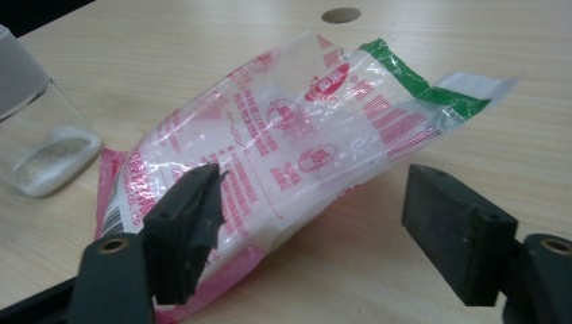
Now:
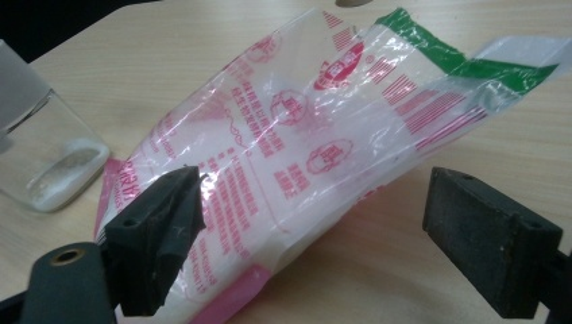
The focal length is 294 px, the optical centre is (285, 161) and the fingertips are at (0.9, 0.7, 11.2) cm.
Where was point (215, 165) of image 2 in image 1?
[216, 160]
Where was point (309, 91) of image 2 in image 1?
[301, 101]
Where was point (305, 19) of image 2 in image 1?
[301, 40]
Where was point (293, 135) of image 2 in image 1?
[286, 138]
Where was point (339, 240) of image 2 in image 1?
[318, 231]
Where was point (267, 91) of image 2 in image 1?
[265, 98]
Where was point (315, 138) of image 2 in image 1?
[305, 141]
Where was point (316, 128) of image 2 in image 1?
[306, 134]
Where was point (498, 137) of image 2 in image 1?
[453, 150]
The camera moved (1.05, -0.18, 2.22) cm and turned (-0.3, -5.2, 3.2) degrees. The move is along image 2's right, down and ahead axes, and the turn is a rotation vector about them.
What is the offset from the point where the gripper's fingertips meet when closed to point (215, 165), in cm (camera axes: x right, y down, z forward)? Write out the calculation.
Match in image 1: (216, 160)
Lens distortion: small
With the camera's turn undone = (216, 160) rotated by (0.3, 5.2, -3.2) degrees = (244, 162)
Shift in x = 244 - 215 = 29 px
Pixels from centre = 244 - 285 = -41 px
Depth = (focal length * move right - pixels from centre * move ahead) / shift = (294 * 1.05 - (-41) * 2.22) / 29 = (308.7 - (-91.02)) / 29 = 399.72 / 29 = 13.8 cm
Right of the camera = (x - centre x) * depth / focal length = (215 - 285) * 13.8 / 294 = -3.3 cm
Down from the camera = (y - centre y) * depth / focal length = (165 - 161) * 13.8 / 294 = 0.2 cm
From the fingertips = (right, down, depth) - fingertips = (-3.3, 0.2, 13.8) - (0.9, 0.7, 11.2) = (-4.2, -0.5, 2.6) cm
Between the fingers? no
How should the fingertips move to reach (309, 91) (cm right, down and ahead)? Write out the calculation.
Match in image 1: (301, 101)
Lens distortion: small
With the camera's turn undone = (301, 101) rotated by (0.3, 5.2, -3.2) degrees = (325, 97)
Shift in x = 325 - 309 = 16 px
Pixels from centre = 325 - 285 = 40 px
Depth = (focal length * move right - pixels from centre * move ahead) / shift = (294 * 1.05 - 40 * 2.22) / 16 = (308.7 - 88.8) / 16 = 219.9 / 16 = 13.7 cm
Right of the camera = (x - centre x) * depth / focal length = (309 - 285) * 13.7 / 294 = 1.1 cm
Down from the camera = (y - centre y) * depth / focal length = (91 - 161) * 13.7 / 294 = -3.3 cm
From the fingertips = (right, down, depth) - fingertips = (1.1, -3.3, 13.7) - (0.9, 0.7, 11.2) = (0.2, -4.0, 2.5) cm
Between the fingers? no
